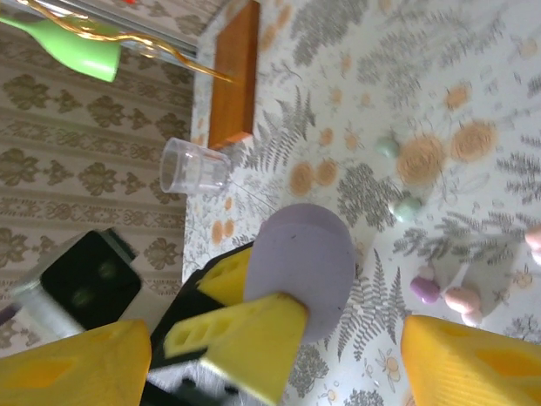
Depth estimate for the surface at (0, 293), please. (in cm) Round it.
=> 56 centimetres
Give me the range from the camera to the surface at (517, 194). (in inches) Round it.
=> 8 inches
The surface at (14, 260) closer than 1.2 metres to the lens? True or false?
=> true
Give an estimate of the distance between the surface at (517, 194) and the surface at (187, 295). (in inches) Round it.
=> 8 inches
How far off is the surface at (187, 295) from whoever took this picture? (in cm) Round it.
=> 18 centimetres
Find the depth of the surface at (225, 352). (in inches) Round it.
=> 5 inches
